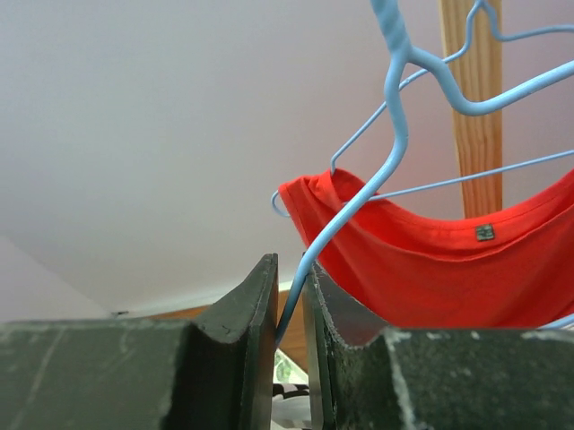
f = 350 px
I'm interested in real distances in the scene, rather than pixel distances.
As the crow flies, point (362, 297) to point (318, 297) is 35 cm.
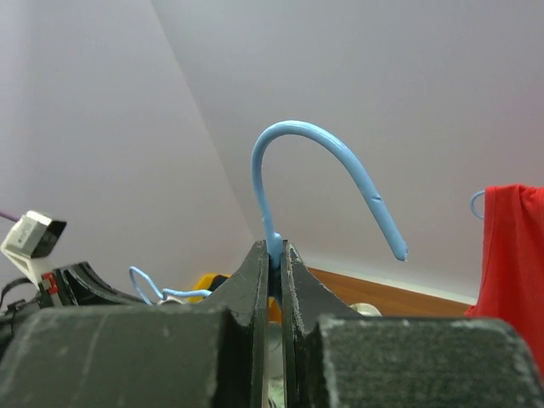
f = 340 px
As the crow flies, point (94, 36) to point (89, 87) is 11 cm.
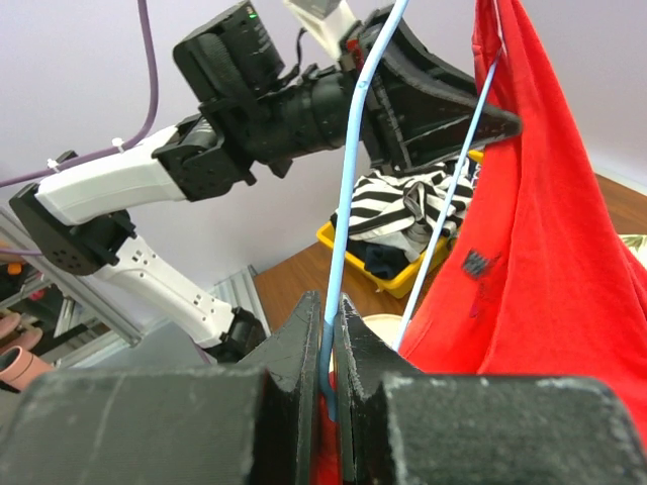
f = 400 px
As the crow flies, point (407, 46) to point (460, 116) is 6 cm.
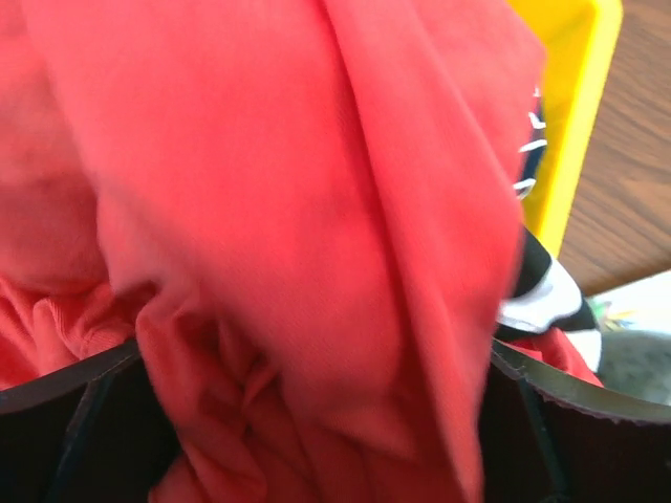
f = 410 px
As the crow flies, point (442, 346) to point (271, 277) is 3 cm.
